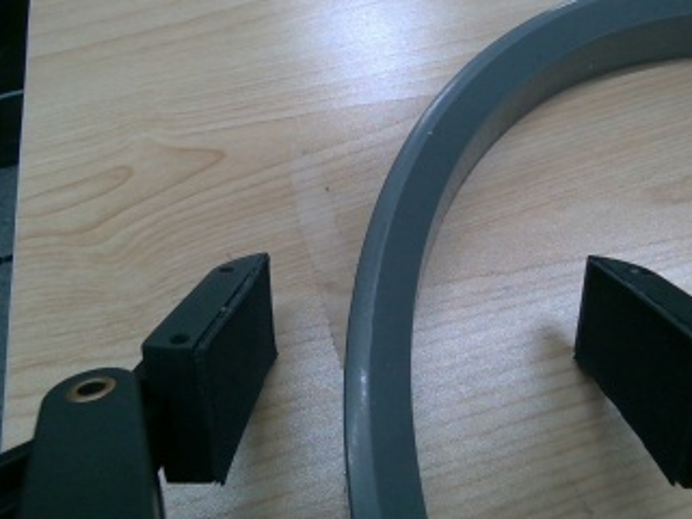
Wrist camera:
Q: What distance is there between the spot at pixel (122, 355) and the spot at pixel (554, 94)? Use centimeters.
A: 13.9 centimeters
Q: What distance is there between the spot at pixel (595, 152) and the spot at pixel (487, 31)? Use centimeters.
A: 6.1 centimeters
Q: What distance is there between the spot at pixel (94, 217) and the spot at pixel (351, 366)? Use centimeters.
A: 8.7 centimeters
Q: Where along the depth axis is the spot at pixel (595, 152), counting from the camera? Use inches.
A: 5.1 inches
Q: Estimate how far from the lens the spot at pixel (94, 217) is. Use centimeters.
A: 12.9 centimeters
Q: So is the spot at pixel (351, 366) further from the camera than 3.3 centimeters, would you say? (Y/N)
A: Y
